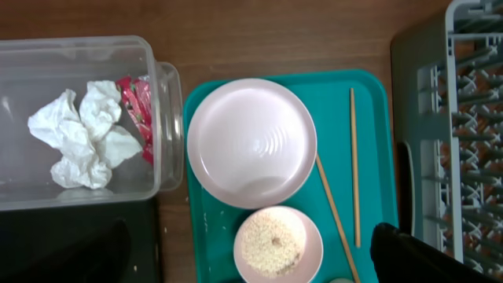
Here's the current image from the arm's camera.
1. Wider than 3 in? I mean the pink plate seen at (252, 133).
Yes.
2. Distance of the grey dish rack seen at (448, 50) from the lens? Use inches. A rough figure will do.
12 in.
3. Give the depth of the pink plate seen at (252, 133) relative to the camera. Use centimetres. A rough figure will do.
38 cm.
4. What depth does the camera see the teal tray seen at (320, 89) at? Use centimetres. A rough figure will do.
39 cm.
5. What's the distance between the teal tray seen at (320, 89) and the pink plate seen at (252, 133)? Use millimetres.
124 mm.
